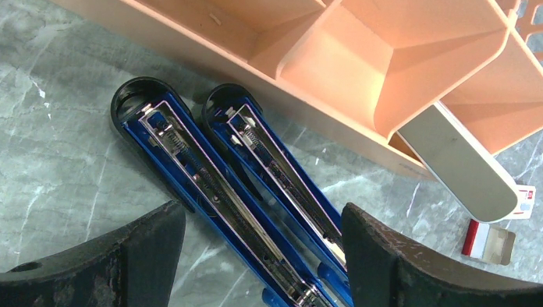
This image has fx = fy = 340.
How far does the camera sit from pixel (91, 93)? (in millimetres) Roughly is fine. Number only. 144
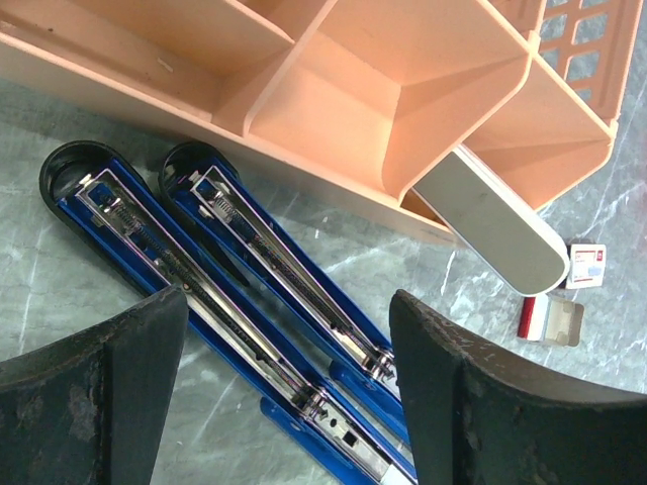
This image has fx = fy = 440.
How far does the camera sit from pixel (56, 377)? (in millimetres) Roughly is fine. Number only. 70
